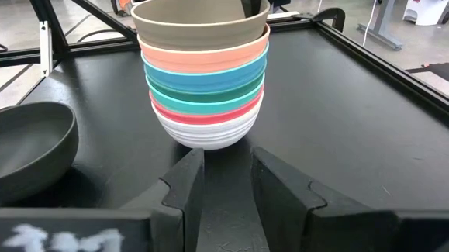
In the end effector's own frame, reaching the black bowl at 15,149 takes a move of 28.1 centimetres to the left, 11.7 centimetres down and 22.3 centimetres forward.
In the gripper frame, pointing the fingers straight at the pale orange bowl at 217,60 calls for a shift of 0.4 centimetres to the right and 2.2 centimetres up.
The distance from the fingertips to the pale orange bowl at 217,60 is 14.2 centimetres.
